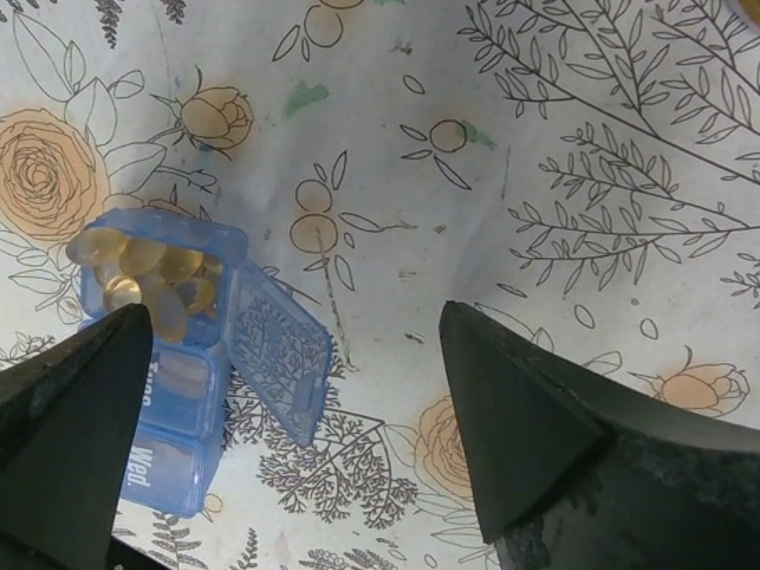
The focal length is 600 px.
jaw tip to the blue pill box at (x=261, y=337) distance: 11 millimeters
